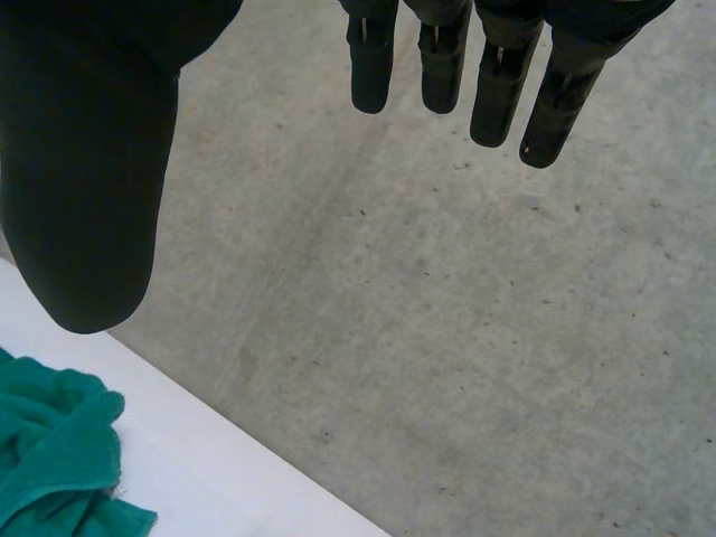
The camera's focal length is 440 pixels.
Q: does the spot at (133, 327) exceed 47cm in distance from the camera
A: Yes
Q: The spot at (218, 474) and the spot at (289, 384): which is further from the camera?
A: The spot at (289, 384)
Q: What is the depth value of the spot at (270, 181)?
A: About 77.4cm
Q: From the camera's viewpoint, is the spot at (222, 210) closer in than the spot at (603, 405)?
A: No
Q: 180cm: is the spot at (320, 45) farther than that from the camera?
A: No
